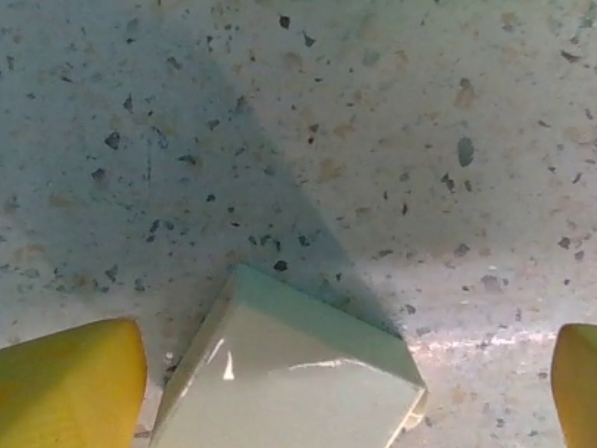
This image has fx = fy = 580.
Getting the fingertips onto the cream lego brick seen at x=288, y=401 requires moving 1 cm to the left, 1 cm down and 0 cm back.
